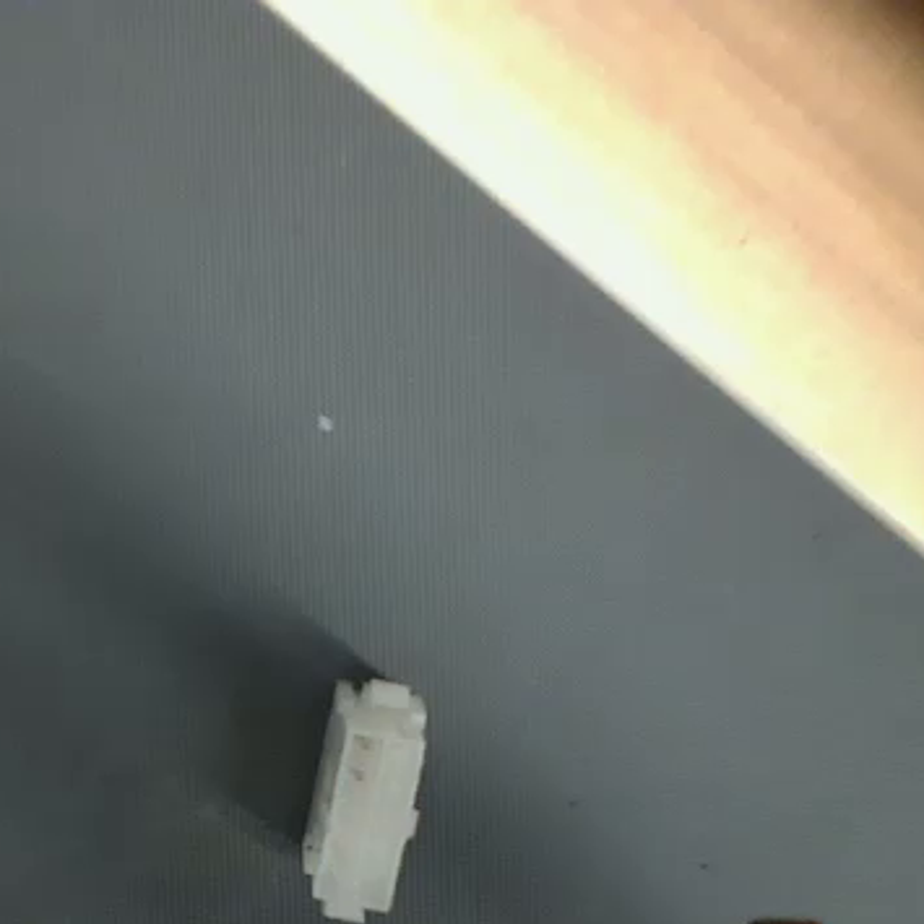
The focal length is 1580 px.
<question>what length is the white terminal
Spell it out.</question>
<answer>Three centimetres</answer>
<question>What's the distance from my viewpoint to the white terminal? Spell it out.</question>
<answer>Twenty centimetres</answer>
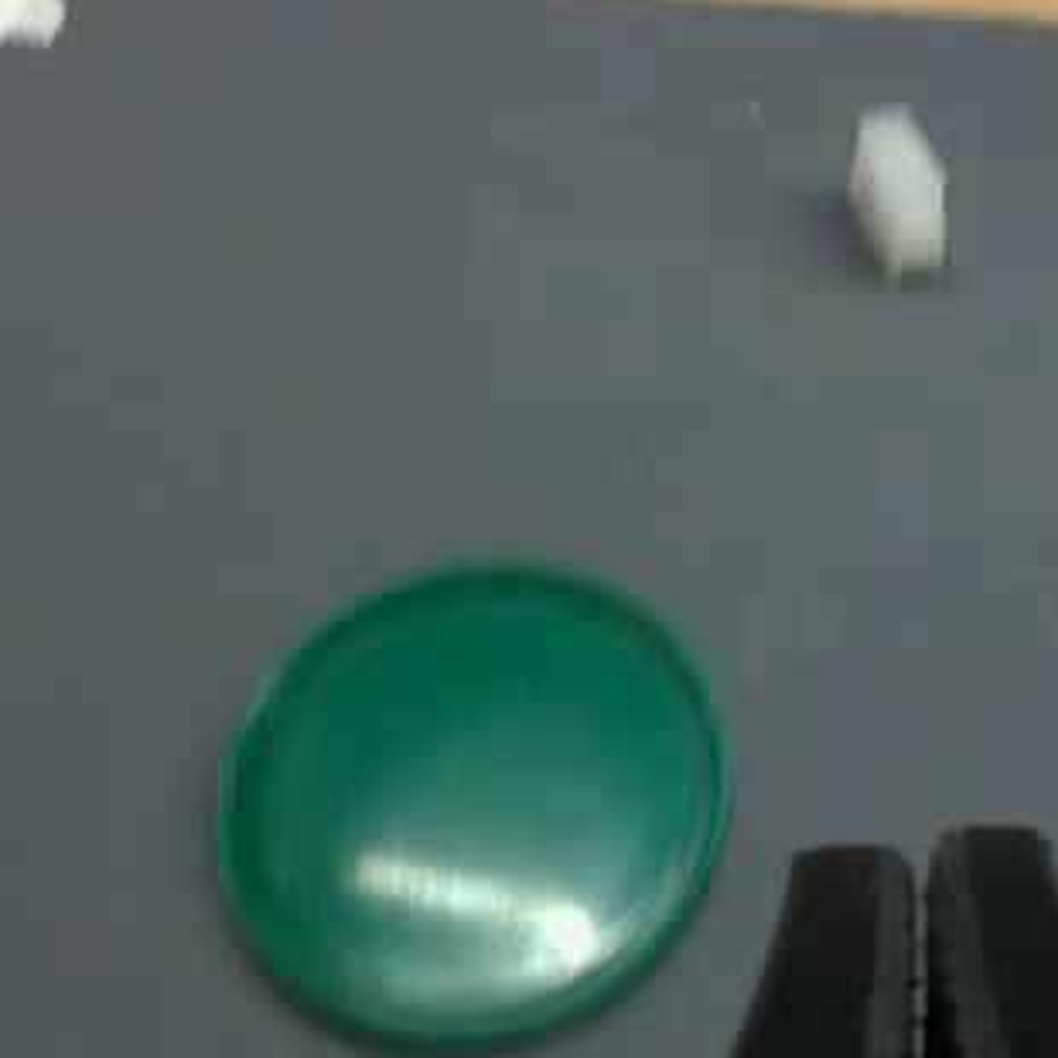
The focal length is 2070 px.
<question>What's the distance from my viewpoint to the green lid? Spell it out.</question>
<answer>Thirty-six centimetres</answer>
